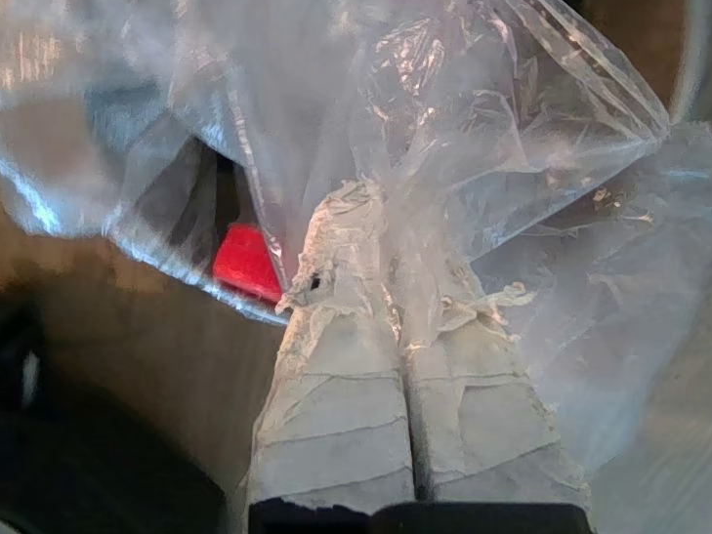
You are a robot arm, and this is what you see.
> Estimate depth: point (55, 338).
588 millimeters
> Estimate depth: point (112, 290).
568 millimeters
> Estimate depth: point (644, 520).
695 millimeters
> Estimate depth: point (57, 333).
586 millimeters
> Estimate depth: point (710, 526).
701 millimeters
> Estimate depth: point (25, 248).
552 millimeters
